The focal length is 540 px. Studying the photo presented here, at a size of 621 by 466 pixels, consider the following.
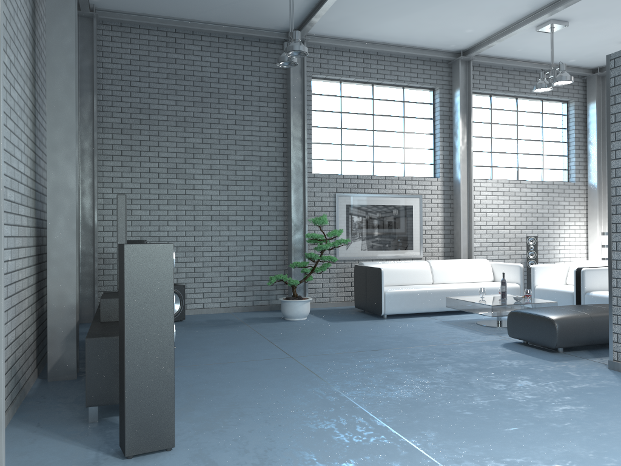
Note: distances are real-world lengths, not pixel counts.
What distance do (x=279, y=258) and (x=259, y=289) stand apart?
0.52 m

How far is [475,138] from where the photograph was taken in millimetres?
9212

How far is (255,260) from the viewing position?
7739 mm

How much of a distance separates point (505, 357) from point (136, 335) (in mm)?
3345

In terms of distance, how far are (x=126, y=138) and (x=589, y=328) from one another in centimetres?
589

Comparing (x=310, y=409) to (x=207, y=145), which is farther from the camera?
(x=207, y=145)

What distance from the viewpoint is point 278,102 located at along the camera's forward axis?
7.87 metres

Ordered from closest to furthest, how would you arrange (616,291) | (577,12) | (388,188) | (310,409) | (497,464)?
(497,464), (310,409), (616,291), (577,12), (388,188)

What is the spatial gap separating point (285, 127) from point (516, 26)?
3.51 m

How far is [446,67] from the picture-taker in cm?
880

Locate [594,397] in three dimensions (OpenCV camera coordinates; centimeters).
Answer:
(187, 108, 353)

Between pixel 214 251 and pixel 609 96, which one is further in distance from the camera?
pixel 214 251

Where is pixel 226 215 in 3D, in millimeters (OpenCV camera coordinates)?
(-1189, -253, 7611)

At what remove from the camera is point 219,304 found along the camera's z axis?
7.57m

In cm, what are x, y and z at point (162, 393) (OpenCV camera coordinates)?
(-74, 80, 268)

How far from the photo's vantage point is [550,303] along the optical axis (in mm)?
6150

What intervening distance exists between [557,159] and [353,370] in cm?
729

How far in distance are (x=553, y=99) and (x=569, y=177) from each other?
4.72ft

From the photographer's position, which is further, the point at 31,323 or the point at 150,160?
the point at 150,160

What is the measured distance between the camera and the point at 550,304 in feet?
20.2

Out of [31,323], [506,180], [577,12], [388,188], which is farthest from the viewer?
[506,180]

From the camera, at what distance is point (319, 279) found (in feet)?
26.4

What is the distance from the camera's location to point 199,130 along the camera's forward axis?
24.6ft
